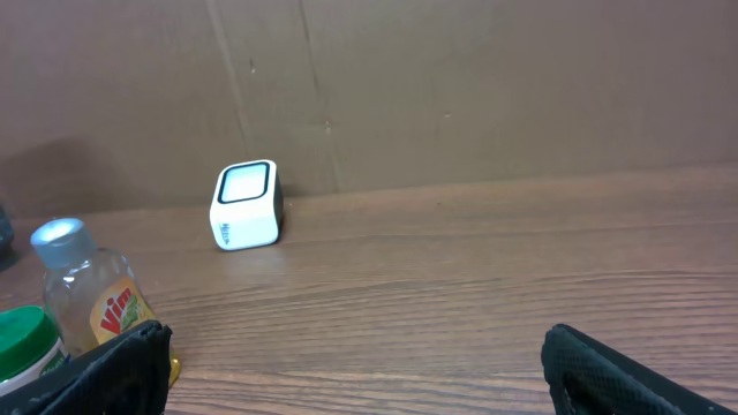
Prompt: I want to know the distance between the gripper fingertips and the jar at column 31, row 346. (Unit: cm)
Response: 33.0 cm

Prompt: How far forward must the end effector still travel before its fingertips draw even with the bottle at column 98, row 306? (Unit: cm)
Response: 14.1 cm

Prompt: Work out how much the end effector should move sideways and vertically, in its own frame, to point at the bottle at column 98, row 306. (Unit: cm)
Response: 19.5 cm to the left / 10.6 cm down

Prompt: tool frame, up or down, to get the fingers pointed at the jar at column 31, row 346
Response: down

